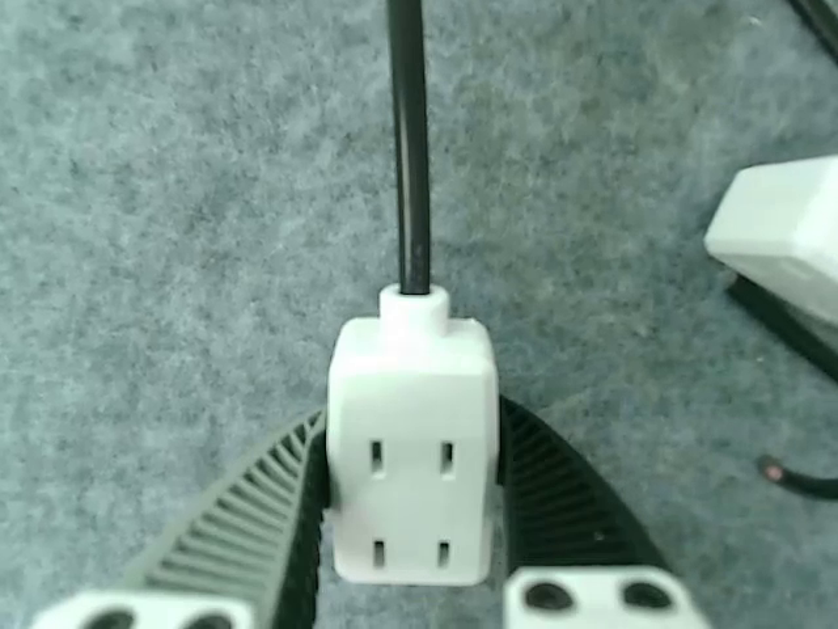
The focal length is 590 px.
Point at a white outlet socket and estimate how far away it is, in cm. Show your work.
Pixel: (413, 473)
Opposite edges: (326, 434), (498, 434)
Size in pixels = 498 − 326 = 172 px
Physical size ≈ 3.0 cm
Depth = focal length × physical size / size in pixels = 590 × 3.0 / 172 = 10.3 cm
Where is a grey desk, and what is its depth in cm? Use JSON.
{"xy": [159, 197], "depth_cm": 13.2}
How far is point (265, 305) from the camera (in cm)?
13.6
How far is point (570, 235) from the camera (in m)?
0.14
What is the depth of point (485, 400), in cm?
9.9
